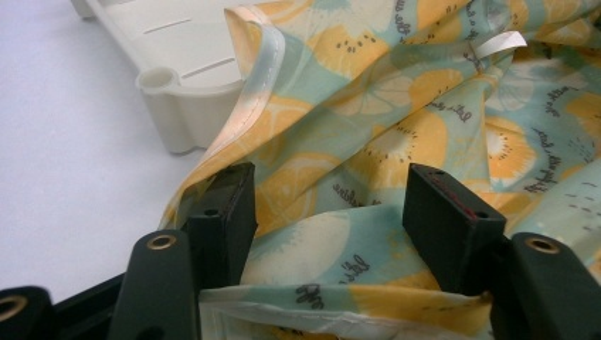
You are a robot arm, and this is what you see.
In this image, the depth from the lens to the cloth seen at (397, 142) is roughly 110 mm.
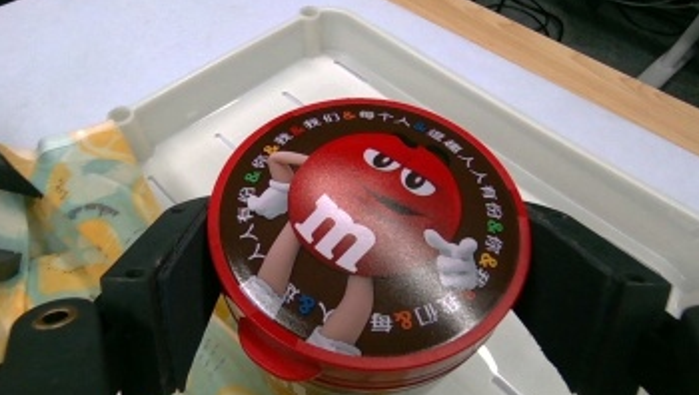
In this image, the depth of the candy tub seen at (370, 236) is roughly 85 mm.
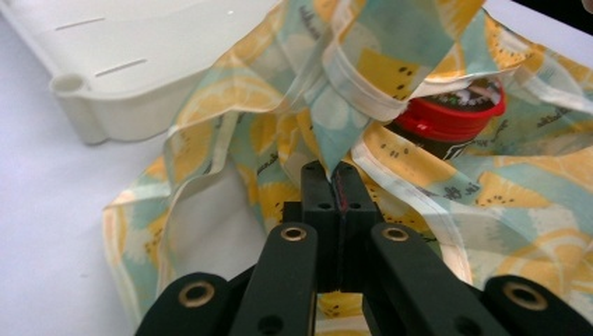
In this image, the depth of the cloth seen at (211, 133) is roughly 134 mm.
